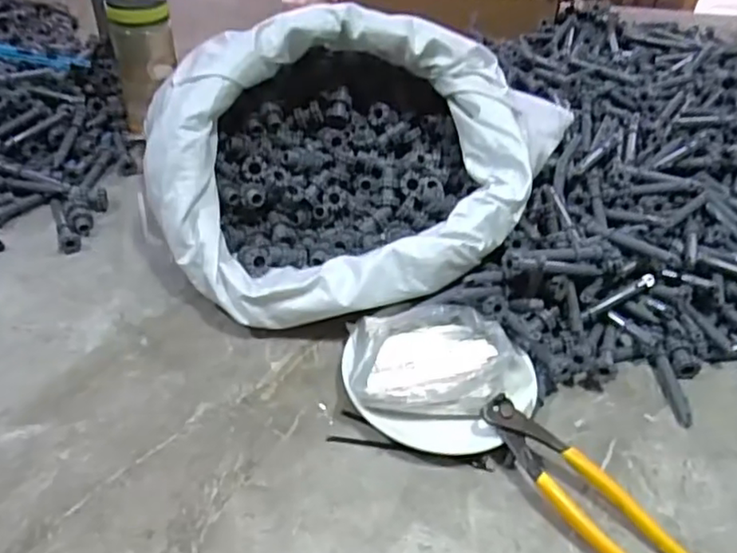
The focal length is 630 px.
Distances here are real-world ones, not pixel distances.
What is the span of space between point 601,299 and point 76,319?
0.482m

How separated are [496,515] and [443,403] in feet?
0.287

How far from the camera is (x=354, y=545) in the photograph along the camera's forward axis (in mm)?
420

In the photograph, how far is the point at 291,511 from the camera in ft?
1.429

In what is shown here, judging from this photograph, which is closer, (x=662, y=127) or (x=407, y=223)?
(x=407, y=223)

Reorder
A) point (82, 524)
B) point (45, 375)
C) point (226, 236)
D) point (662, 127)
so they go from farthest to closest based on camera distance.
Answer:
point (662, 127), point (226, 236), point (45, 375), point (82, 524)

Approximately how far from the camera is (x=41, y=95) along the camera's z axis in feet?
2.442

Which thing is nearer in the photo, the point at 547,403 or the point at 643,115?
the point at 547,403

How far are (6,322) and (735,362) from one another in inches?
25.95

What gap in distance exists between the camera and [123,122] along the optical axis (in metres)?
0.806

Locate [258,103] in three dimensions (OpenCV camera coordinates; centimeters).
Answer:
(-11.3, -17.6, 63.8)

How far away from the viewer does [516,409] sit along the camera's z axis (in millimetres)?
482

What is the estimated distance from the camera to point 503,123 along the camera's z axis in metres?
0.595

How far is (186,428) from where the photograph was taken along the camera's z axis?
47.8 centimetres

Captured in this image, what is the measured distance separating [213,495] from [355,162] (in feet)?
1.180

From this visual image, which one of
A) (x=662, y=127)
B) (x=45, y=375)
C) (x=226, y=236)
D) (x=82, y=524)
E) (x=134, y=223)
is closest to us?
(x=82, y=524)

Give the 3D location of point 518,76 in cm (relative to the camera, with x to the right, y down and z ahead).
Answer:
(18.5, -24.9, 79.5)

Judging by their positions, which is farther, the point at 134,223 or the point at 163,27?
the point at 163,27

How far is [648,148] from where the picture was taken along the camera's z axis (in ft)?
2.349

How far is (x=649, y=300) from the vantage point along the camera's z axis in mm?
583

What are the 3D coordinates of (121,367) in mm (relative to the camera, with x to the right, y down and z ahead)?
(-207, 76, 517)

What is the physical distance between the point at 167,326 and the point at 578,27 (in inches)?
29.25

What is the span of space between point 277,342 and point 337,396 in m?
0.081
